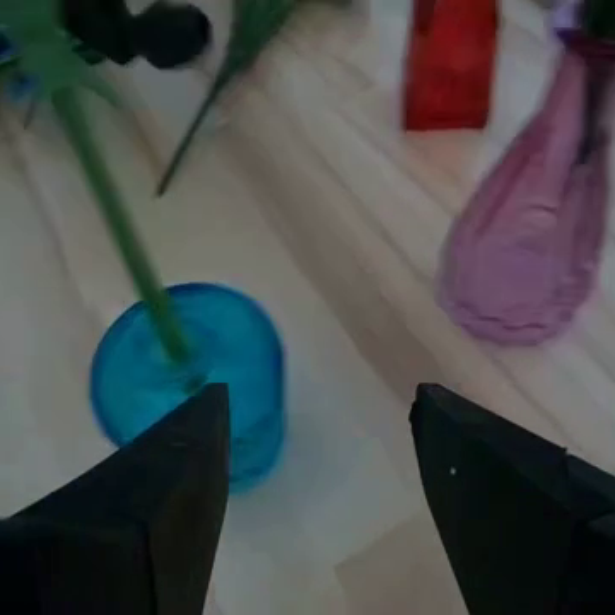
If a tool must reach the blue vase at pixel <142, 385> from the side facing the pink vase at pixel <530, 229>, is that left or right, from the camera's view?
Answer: right
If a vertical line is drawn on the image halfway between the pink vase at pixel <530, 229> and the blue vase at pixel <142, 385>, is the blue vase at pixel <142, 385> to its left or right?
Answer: left
